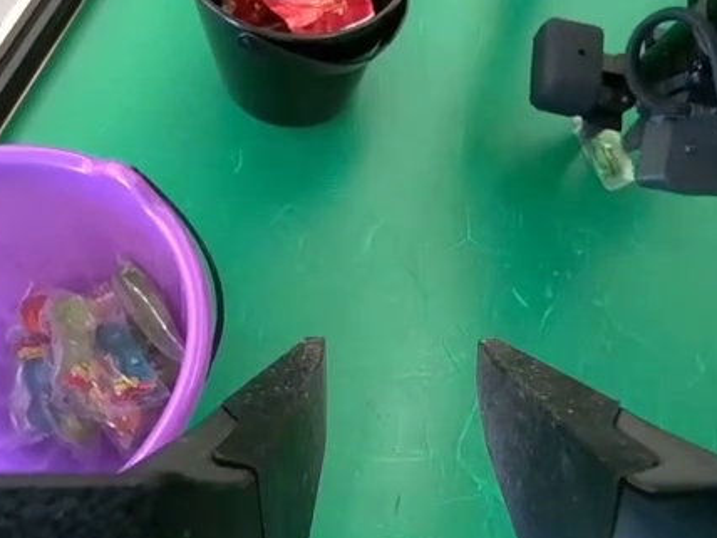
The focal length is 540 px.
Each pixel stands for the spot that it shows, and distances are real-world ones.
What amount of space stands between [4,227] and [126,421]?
0.119 meters

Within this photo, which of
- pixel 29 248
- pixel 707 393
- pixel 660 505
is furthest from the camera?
pixel 707 393

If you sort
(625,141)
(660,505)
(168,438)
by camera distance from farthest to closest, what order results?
(625,141)
(168,438)
(660,505)

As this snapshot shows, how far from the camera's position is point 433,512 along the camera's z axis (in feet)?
1.115

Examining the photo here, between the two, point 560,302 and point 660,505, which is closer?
point 660,505

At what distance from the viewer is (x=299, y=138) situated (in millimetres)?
411

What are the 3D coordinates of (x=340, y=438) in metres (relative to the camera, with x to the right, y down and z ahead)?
(-0.011, 0.108, 0.346)

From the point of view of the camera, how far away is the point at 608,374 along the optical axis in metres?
0.385

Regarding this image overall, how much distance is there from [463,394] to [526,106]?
244 mm

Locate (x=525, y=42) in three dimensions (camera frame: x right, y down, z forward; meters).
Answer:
(0.145, -0.197, 0.471)

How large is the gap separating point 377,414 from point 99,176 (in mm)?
220

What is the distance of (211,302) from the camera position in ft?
0.759

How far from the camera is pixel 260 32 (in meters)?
0.297

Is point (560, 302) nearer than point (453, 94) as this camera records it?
Yes

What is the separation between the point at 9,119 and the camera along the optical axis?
0.383 metres

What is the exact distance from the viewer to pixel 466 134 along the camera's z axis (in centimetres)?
43.2

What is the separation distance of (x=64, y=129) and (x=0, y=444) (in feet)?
0.713

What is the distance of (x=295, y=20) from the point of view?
1.180ft

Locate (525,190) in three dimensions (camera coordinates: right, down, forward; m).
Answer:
(0.130, -0.061, 0.424)

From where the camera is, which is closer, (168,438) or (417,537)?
(168,438)

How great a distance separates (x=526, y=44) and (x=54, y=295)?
1.366 feet

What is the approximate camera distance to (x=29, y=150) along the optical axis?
23.6 cm

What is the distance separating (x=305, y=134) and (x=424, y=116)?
9.7 cm
